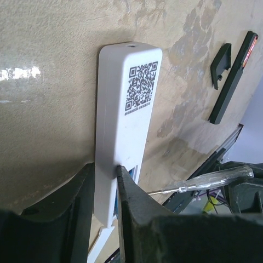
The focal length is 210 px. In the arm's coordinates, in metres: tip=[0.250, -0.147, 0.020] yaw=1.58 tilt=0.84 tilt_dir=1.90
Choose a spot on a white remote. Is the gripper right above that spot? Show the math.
White remote: pixel (129, 121)
Going straight down, the gripper lands at: (105, 168)
Error right in the picture: about 0.013 m
Error up in the picture: about 0.037 m
Picture right, in the arm's axes = (cos(yaw), sin(yaw)) = (cos(1.58), sin(1.58)) = (-0.009, 1.000)
Picture up, in the arm's axes = (-sin(yaw), cos(yaw)) = (-1.000, -0.009)
Move = error right * picture right + error up * picture up = 0.013 * (-0.009, 1.000) + 0.037 * (-1.000, -0.009) = (-0.037, 0.013) m
Goal = tip + move = (0.250, -0.147) + (-0.037, 0.013) = (0.213, -0.134) m
Length of the move = sqrt((-0.037)^2 + 0.013^2) = 0.039 m
Lined up (within 0.02 m)? 0.039 >= 0.02, so no
